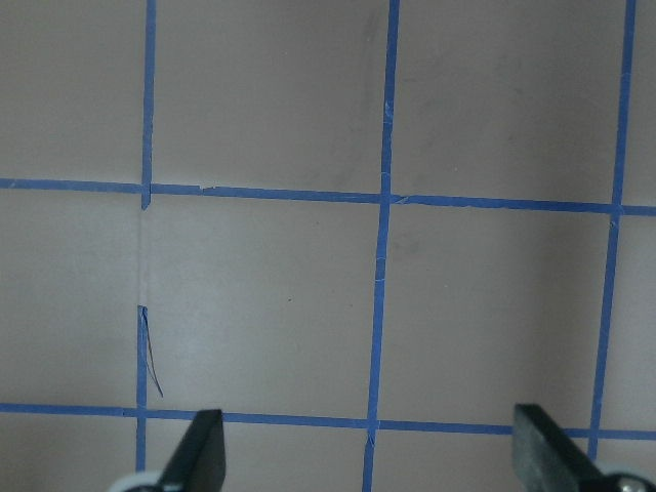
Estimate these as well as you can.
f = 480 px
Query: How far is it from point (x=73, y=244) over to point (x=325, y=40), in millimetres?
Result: approximately 332 millimetres
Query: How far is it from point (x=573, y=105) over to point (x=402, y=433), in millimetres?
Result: approximately 383 millimetres
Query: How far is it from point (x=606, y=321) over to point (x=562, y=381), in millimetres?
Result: approximately 78 millimetres
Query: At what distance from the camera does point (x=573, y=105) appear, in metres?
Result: approximately 0.480 metres
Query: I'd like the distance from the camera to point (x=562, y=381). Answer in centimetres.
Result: approximately 50.4 centimetres
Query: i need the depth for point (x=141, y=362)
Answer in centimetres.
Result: approximately 50.4 centimetres
